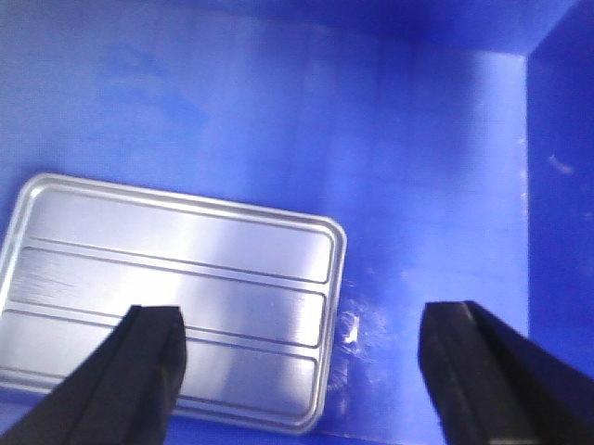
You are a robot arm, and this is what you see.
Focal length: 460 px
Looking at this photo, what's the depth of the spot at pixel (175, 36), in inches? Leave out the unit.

15.4

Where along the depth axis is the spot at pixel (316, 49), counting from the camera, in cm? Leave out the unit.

38.7

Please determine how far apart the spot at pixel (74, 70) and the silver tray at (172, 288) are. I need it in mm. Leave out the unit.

199

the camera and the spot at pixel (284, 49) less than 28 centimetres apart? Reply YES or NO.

NO

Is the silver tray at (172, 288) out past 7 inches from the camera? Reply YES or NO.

YES

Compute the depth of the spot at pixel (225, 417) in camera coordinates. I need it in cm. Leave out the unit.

31.2

